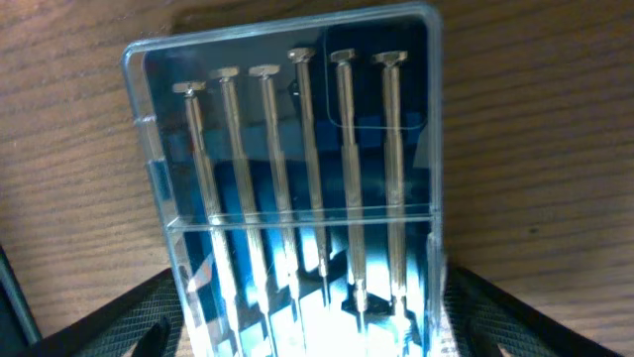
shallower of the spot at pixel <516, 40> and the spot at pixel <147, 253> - The spot at pixel <516, 40>
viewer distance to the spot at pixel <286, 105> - 78mm
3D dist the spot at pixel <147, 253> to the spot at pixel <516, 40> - 124mm
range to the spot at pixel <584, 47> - 75mm
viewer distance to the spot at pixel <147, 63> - 80mm
